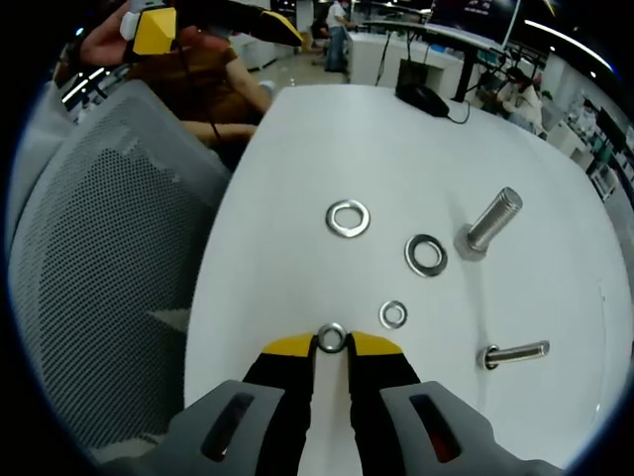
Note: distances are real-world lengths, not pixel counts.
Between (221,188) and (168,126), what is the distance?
0.345ft

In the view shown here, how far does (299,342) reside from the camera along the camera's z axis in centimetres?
9.5

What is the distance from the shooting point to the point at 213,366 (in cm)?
11.2

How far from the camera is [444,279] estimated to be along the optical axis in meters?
0.139

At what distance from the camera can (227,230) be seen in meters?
0.169

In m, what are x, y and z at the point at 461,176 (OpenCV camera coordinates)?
(0.156, -0.076, 0.197)

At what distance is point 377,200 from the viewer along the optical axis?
0.178m

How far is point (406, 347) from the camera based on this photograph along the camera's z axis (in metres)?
0.117

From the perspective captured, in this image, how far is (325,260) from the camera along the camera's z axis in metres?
0.152

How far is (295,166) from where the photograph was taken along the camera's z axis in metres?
0.206

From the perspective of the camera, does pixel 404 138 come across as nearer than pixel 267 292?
No

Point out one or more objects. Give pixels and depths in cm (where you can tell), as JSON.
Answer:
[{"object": "large bolt", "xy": [490, 223], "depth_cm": 11.4}, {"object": "small washer", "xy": [333, 337], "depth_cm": 12.4}, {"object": "small bolt", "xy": [515, 352]}]

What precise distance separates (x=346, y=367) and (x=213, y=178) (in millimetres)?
236

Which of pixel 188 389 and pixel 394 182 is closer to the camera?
pixel 188 389

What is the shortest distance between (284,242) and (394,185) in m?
0.114

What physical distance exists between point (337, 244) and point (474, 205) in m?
0.150

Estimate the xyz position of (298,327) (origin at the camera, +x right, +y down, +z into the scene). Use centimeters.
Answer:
(-1.7, 5.6, 12.8)

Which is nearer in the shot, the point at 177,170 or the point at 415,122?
the point at 177,170
